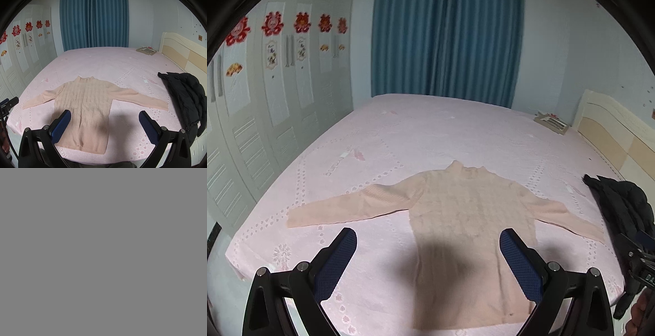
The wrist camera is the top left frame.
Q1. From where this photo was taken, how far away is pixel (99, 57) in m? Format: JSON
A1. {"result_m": 1.03}

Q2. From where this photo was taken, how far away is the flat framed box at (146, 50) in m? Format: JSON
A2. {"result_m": 1.32}

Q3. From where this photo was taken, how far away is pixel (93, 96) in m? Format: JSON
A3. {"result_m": 0.49}

